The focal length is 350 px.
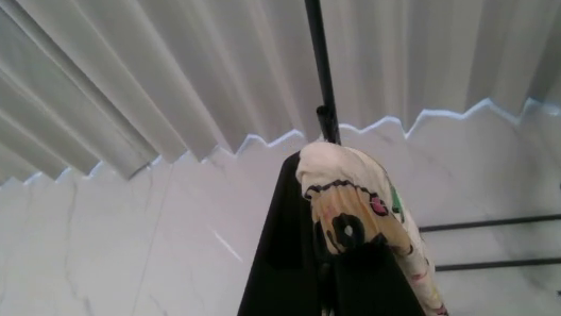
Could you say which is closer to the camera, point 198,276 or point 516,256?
point 516,256

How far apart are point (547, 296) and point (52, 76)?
1818mm

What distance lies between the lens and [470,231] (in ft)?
3.771

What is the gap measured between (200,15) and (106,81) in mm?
475

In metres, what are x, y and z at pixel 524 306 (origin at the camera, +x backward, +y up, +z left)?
(-0.985, -0.436, -0.715)

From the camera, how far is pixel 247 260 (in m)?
1.285

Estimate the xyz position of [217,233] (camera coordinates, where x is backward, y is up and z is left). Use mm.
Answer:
(-1406, -311, 257)

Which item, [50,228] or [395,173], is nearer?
[395,173]

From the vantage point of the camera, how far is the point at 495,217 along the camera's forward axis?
1.161 meters

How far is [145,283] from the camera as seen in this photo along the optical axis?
1351 mm

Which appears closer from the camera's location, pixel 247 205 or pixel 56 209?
pixel 247 205

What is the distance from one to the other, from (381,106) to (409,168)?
0.288 metres

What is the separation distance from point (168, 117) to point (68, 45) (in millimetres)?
431

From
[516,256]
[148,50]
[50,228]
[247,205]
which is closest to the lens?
[516,256]

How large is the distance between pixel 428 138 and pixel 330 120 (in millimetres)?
903

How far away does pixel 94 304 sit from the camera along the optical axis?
1.352 meters

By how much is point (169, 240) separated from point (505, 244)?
1245 millimetres

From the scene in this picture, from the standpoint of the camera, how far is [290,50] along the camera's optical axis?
4.068 feet

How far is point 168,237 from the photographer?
4.757 feet

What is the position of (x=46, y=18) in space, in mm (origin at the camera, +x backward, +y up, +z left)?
(-1097, 441, 741)

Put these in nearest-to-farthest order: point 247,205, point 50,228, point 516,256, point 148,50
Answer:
point 516,256 < point 148,50 < point 247,205 < point 50,228

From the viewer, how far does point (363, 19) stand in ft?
3.739

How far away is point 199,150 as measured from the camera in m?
1.624
